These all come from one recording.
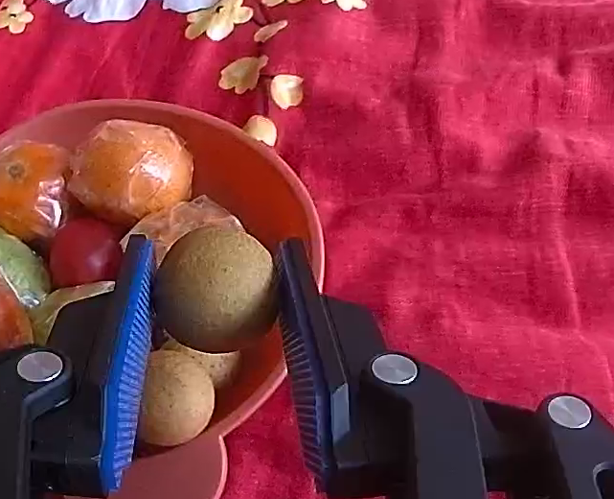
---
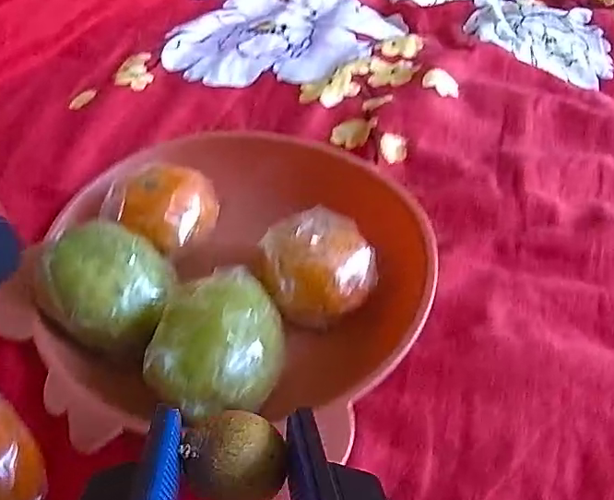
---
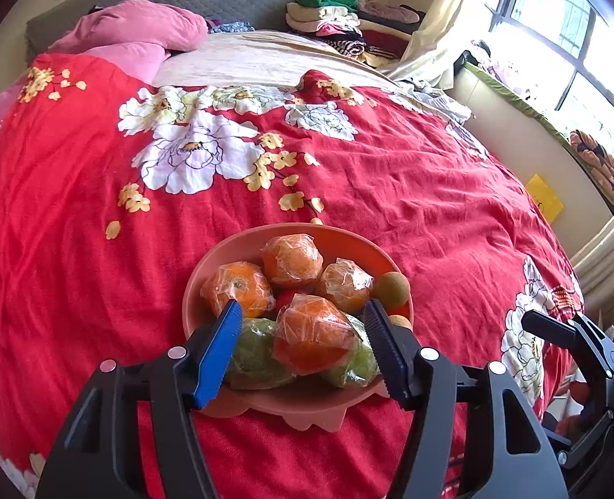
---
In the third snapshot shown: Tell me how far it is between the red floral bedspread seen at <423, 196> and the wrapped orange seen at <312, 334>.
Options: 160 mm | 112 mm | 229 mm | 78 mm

229 mm

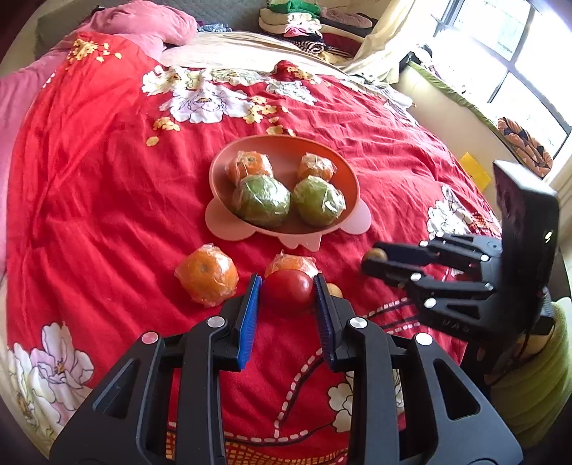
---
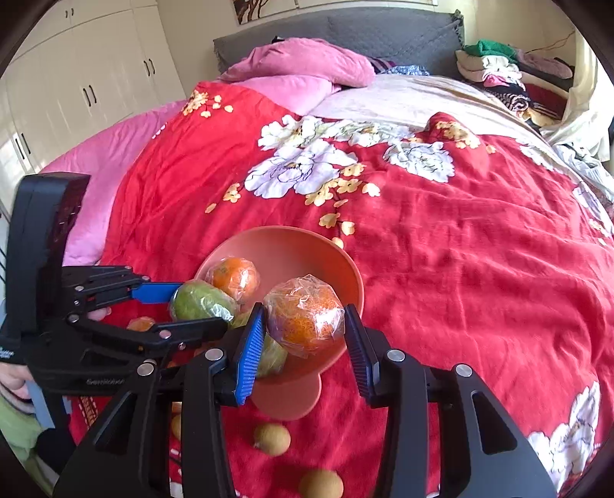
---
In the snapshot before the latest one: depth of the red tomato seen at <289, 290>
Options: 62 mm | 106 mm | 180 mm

106 mm

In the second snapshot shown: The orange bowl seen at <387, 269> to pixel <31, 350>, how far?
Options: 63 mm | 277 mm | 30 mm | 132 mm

132 mm

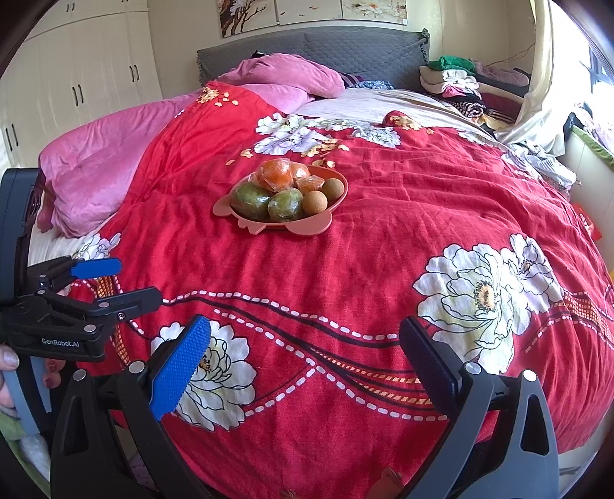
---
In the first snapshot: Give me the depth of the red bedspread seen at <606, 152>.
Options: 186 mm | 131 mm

186 mm

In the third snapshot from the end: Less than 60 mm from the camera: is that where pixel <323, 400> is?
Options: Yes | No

No

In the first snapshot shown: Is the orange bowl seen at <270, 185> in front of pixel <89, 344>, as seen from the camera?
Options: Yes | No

No

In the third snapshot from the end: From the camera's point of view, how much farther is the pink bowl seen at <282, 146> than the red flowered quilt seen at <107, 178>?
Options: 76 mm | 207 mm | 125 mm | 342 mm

76 mm

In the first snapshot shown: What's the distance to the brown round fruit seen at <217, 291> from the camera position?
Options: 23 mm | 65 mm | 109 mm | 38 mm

109 mm

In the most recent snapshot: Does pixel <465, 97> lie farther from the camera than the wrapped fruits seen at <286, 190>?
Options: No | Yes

Yes

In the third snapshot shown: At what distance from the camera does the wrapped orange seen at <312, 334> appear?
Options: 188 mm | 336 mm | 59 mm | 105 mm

105 mm

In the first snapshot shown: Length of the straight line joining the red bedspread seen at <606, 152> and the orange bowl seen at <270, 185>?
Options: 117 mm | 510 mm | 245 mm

117 mm

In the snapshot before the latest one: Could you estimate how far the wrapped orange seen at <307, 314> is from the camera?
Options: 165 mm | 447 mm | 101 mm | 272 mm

101 mm

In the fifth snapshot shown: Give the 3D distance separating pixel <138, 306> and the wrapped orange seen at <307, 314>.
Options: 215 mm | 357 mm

215 mm

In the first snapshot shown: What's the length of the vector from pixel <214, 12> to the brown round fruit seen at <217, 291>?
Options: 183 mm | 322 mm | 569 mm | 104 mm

183 mm

